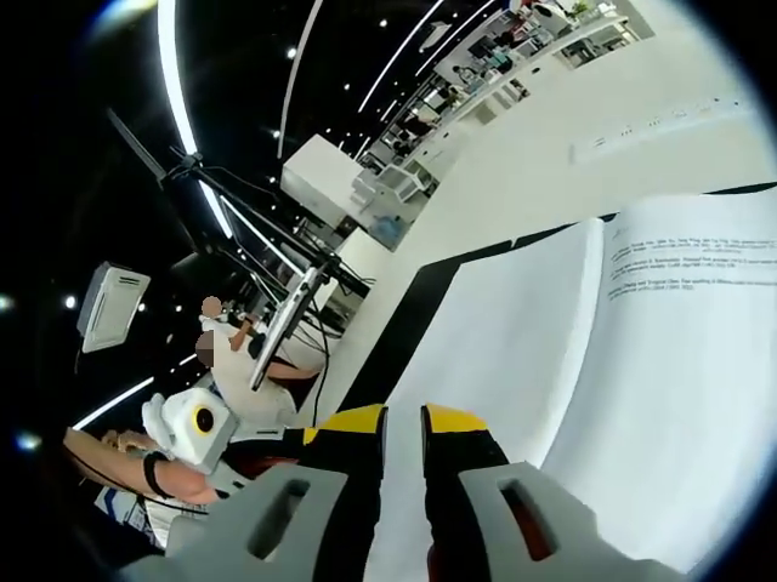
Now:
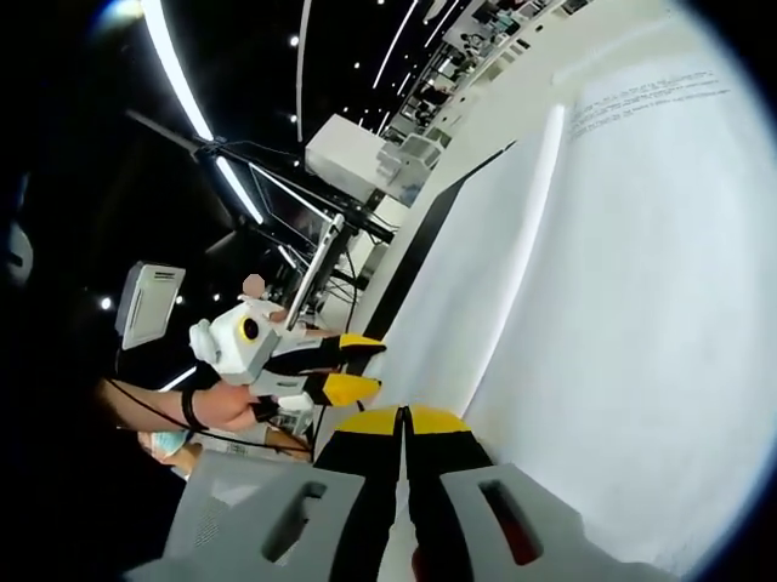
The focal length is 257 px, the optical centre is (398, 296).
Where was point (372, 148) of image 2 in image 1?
[348, 174]
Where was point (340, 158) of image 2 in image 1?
[316, 181]
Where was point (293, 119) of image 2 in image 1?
[275, 134]
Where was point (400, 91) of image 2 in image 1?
[383, 117]
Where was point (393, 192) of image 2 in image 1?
[364, 221]
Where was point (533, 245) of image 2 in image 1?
[554, 431]
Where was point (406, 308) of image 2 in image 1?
[390, 416]
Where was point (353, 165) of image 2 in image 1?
[328, 189]
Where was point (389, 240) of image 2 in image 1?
[363, 293]
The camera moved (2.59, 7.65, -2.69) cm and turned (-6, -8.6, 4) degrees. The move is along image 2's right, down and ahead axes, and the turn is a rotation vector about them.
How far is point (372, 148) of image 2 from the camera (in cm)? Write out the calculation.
Match in image 1: (348, 174)
Lens distortion: too large to triangulate
Depth ≈ 401.6 cm
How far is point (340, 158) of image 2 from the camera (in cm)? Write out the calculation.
Match in image 1: (316, 181)
Lens distortion: too large to triangulate
Depth ≈ 392.9 cm
